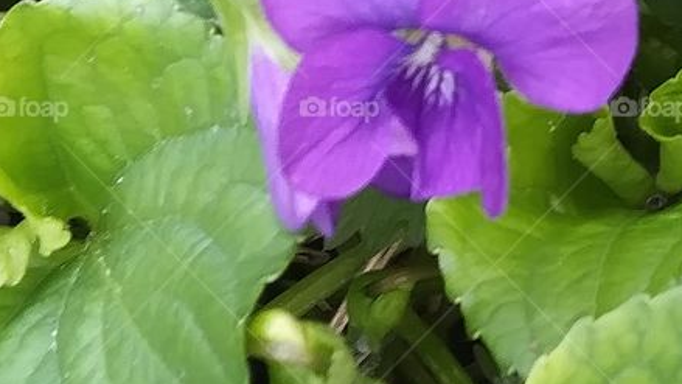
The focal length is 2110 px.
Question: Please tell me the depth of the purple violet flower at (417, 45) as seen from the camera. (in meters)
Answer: Relative to the camera, the purple violet flower at (417, 45) sits at a depth of 0.13 meters.

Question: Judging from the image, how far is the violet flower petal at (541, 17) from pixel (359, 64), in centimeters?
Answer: The actual distance between the violet flower petal at (541, 17) and pixel (359, 64) is close to 1 centimeter.

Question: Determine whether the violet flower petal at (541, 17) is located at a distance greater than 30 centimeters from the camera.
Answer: No.

